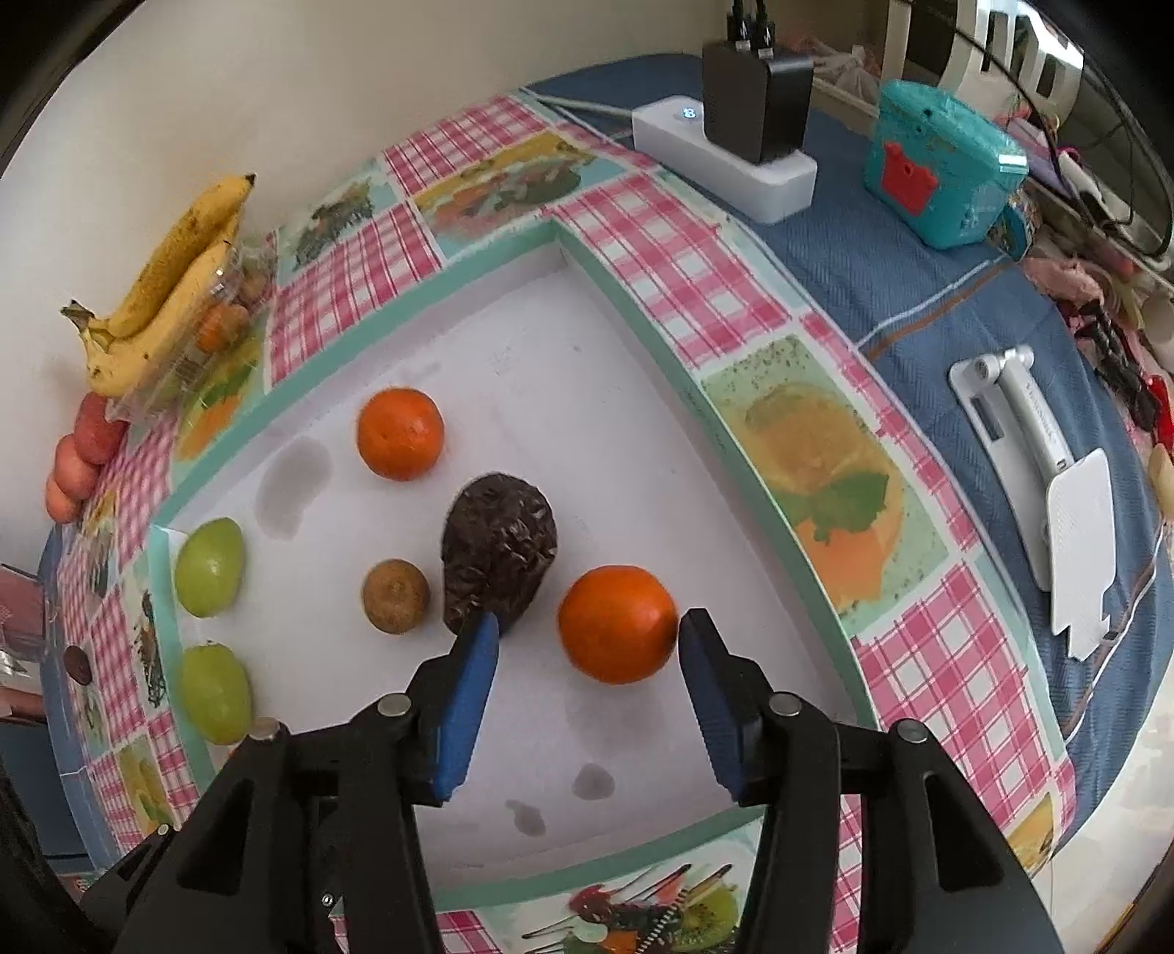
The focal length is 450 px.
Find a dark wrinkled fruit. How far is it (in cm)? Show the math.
Position in the image: (499, 544)
Edges: (442, 553), (555, 553)
Size in pixels = 555 - 442 = 113 px
True size: about 3.5 cm
Distance from the camera = focal length * true size / size in pixels = 450 * 3.5 / 113 = 13.9 cm
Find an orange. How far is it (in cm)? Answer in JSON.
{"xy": [617, 617], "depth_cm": 11.8}
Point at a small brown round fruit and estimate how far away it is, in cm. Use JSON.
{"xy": [397, 594], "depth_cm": 13.9}
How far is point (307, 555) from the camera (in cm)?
17.3
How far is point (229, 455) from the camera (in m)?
0.18
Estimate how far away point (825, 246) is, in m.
0.17
